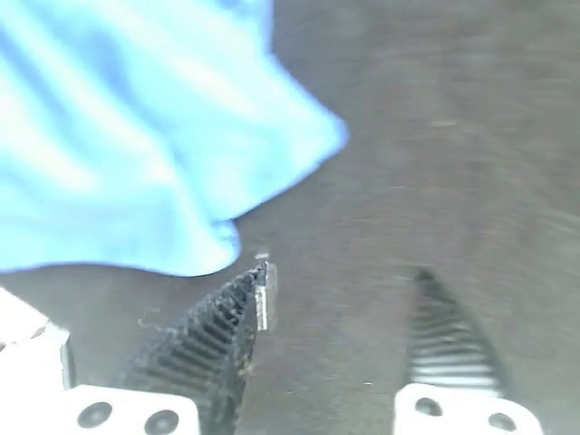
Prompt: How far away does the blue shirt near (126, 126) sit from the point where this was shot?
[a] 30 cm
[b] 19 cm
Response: [b] 19 cm

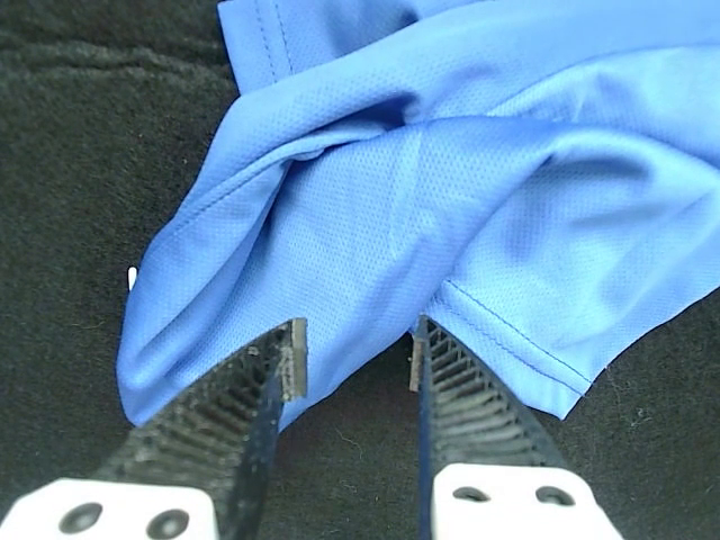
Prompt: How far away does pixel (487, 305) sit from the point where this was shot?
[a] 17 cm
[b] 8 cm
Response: [a] 17 cm

